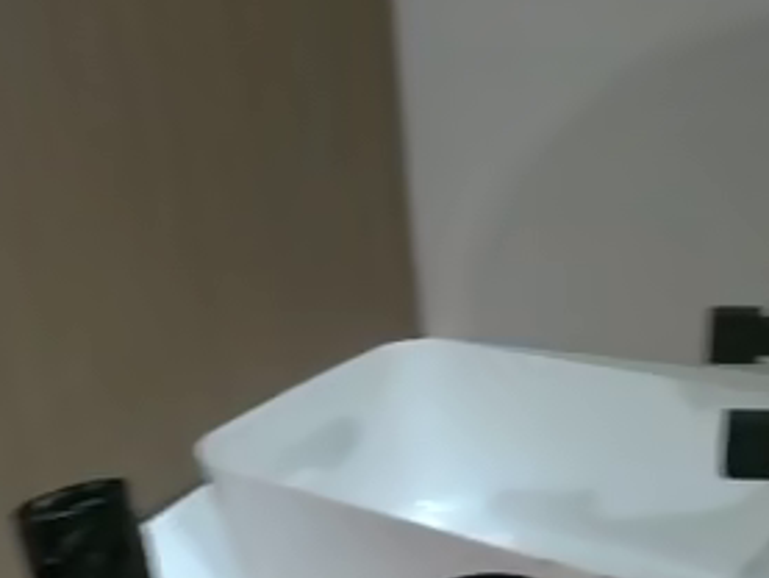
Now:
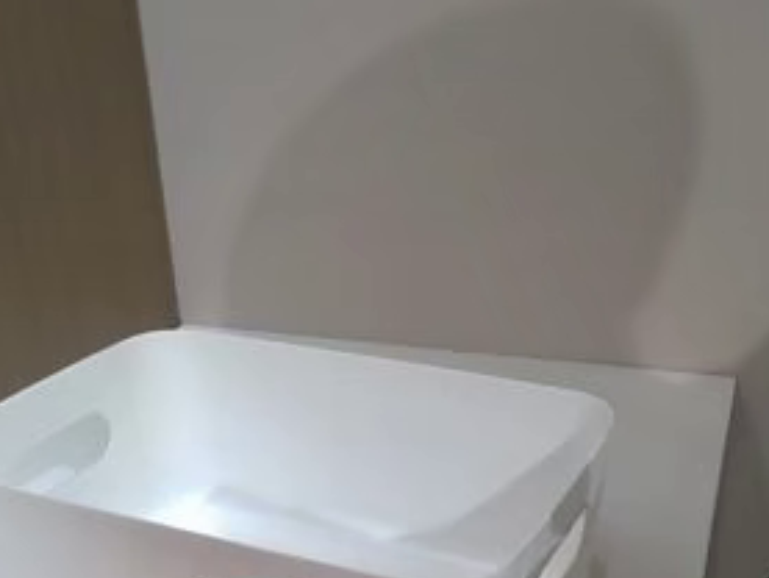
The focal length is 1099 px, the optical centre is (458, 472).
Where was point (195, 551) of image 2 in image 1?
[440, 546]
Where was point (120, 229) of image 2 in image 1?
[374, 243]
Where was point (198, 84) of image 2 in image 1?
[451, 105]
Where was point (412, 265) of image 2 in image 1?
[653, 278]
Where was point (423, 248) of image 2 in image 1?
[664, 261]
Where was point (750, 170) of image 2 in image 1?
out of view
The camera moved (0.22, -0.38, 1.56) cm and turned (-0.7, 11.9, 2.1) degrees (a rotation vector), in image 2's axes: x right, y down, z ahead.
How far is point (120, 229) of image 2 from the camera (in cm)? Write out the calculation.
Same point in image 1: (374, 243)
Lens distortion: small
With the camera's turn undone = (374, 243) rotated by (0.7, -11.9, -2.1) degrees = (128, 227)
Disparity in x = 128 - 120 = 8 px, too small to triangulate
Depth by eye ~ 89.0 cm
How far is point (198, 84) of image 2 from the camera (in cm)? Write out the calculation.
Same point in image 1: (451, 105)
Lens distortion: small
With the camera's turn undone = (451, 105) rotated by (0.7, -11.9, -2.1) degrees = (204, 85)
Disparity in x = 204 - 198 = 6 px, too small to triangulate
Depth by eye ~ 88.7 cm
